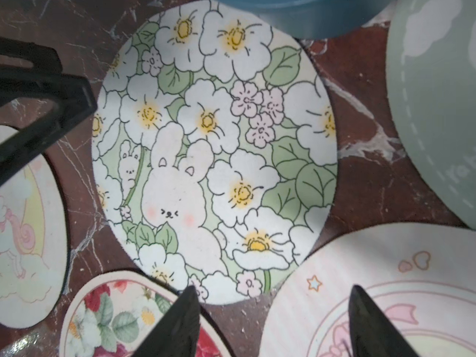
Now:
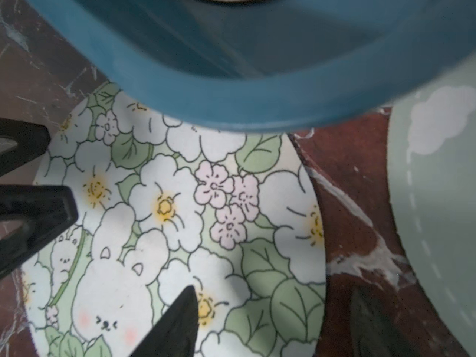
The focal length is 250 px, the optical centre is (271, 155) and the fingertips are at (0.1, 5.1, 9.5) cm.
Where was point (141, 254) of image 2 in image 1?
[191, 160]
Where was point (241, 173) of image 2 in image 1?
[268, 87]
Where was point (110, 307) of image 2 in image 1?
[171, 201]
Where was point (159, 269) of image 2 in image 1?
[207, 169]
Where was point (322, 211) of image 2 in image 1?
[334, 111]
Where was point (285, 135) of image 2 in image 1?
[303, 52]
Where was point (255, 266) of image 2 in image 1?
[282, 158]
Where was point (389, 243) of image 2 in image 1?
[386, 130]
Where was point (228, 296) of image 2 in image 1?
[262, 181]
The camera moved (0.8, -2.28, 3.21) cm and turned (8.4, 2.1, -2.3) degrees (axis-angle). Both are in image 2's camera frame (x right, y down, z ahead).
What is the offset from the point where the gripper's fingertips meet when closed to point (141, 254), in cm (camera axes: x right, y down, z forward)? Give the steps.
Same point in image 1: (191, 160)
Lens distortion: small, but non-square pixels can throw off triangulation
Depth ≈ 12.8 cm
Right of the camera ≈ -6.6 cm
Down from the camera ≈ 4.7 cm
Offset = (right, down, depth) − fingertips = (-6.6, 4.7, 12.8) − (0.1, 5.1, 9.5) = (-6.7, -0.4, 3.3) cm
Would closing now pinch that exact spot? no
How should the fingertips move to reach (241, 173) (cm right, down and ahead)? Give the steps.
Same point in image 1: (268, 87)
Lens distortion: small, but non-square pixels can throw off triangulation
Depth ≈ 11.7 cm
Right of the camera = (x − centre x) × depth / focal length = (241 − 271) × 11.7 / 250 = -1.4 cm
Down from the camera = (y − centre y) × depth / focal length = (173 − 155) × 11.7 / 250 = 0.8 cm
Offset = (right, down, depth) − fingertips = (-1.4, 0.8, 11.7) − (0.1, 5.1, 9.5) = (-1.5, -4.3, 2.2) cm
Would closing now pinch that exact spot? no
